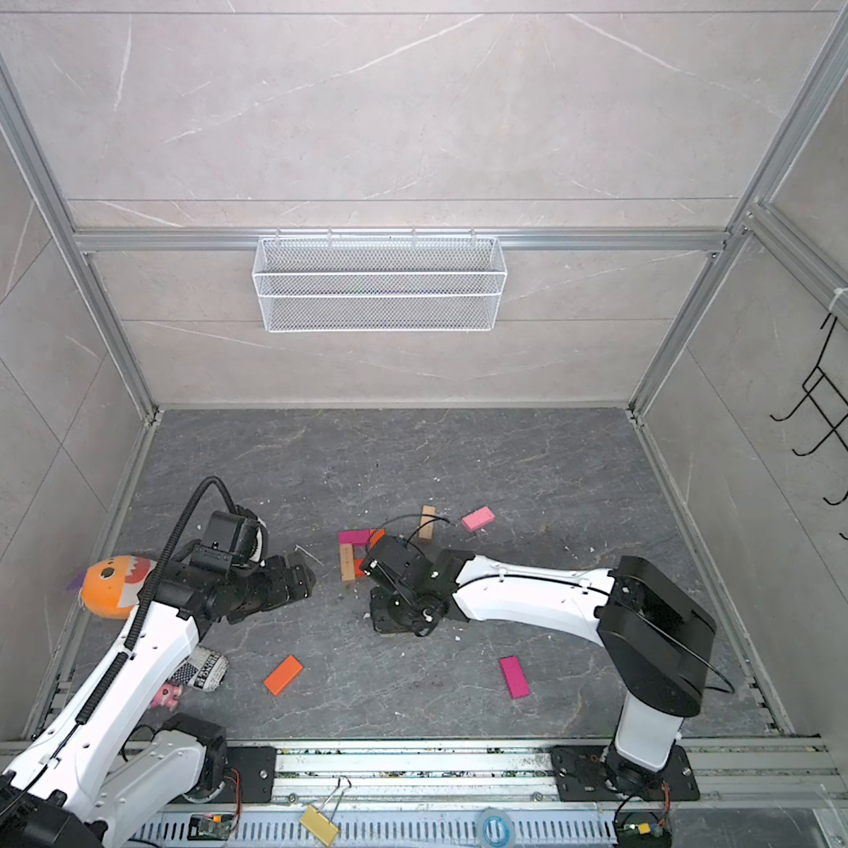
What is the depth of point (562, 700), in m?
0.822
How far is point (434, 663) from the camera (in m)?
0.858
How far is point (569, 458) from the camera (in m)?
1.138
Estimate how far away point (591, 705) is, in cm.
81.6
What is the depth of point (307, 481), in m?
1.095
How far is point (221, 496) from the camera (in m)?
0.702
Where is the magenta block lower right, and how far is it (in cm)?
(518, 687), 83.0 cm
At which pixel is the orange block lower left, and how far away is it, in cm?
(290, 667), 84.0 cm
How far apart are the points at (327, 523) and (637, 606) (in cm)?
61.9
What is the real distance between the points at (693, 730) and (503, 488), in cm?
50.8
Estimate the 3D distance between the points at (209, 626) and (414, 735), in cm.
41.1
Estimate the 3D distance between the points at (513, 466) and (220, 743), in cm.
76.2
